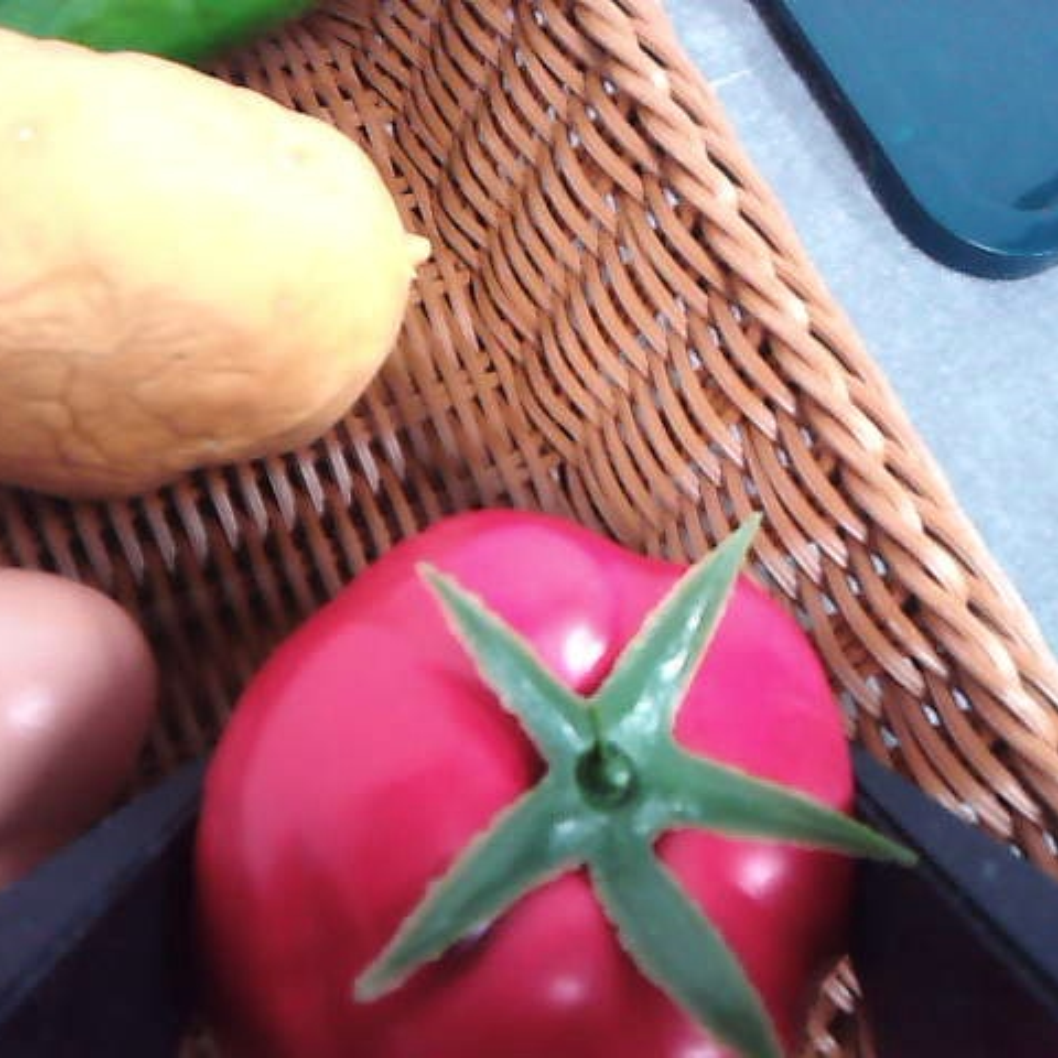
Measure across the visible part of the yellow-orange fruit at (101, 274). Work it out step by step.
Physical size ≈ 6.3 cm
Edges: (65, 494), (138, 53)
Size in pixels = √((138 − 65)² + (494 − 53)²) = 447 px
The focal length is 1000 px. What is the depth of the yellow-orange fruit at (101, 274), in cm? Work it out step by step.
Distance from the camera = focal length × physical size ÷ size in pixels = 1000 × 6.3 ÷ 447 = 14.1 cm
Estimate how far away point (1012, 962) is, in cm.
7.9
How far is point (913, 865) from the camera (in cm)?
9.3
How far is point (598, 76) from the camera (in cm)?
15.8
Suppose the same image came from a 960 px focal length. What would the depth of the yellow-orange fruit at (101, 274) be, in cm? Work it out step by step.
Distance from the camera = focal length × physical size ÷ size in pixels = 960 × 6.3 ÷ 447 = 13.5 cm
